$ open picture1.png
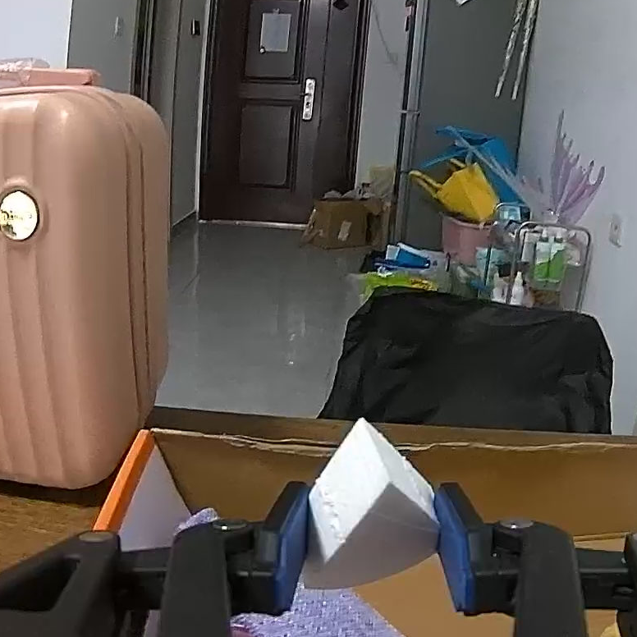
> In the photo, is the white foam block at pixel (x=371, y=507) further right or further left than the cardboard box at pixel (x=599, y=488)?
left
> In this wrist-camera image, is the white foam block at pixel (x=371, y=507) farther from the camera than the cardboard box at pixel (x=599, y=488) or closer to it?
closer
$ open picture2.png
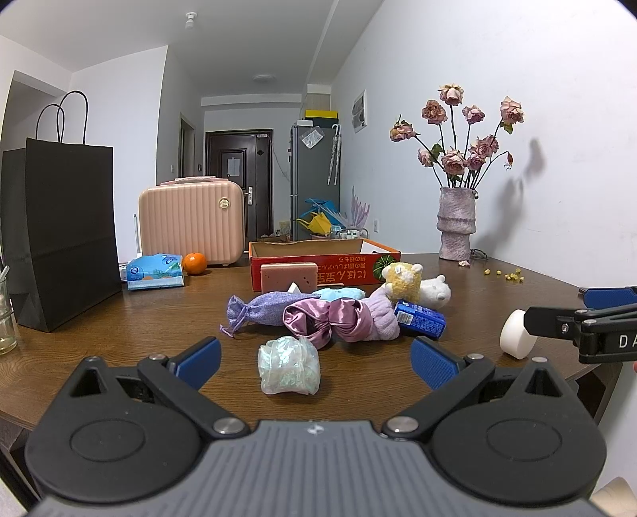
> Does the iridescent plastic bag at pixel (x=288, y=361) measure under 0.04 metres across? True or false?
false
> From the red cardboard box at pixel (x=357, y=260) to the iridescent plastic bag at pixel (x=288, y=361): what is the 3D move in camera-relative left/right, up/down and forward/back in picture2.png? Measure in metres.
left by 0.109 metres, down by 0.095 metres and back by 0.361 metres
